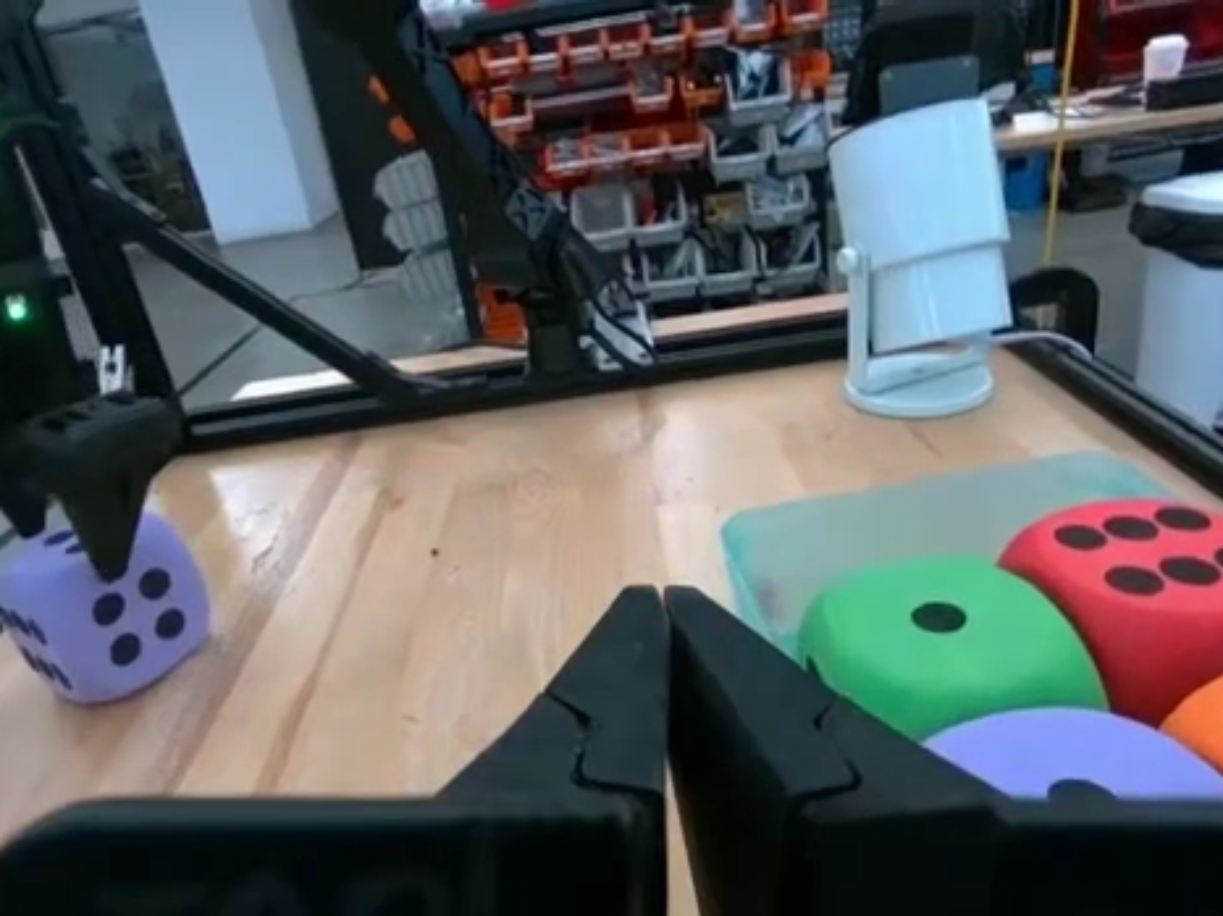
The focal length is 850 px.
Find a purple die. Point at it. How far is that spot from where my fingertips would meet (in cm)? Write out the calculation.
Where the fingertips would meet: at (656, 619), depth ~ 10.9 cm
Purple die: at (106, 633), depth ~ 42.2 cm
Forward = object depth - fingertip depth = 42.2 - 10.9 = 31.3 cm
Right of the fingertips ~ -24.6 cm
Down from the fingertips ~ 6.1 cm
Total distance = sqrt(forward**2 + right**2 + down**2) = sqrt(31.3**2 + (-24.6)**2 + 6.1**2) = 40.3 cm
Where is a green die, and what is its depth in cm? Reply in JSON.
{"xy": [940, 641], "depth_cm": 27.6}
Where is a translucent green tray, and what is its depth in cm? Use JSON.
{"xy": [956, 513], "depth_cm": 46.7}
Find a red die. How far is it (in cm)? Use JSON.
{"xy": [1190, 602], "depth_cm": 26.7}
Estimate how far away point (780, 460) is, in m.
0.575
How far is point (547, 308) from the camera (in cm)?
71.5
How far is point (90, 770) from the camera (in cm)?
40.3
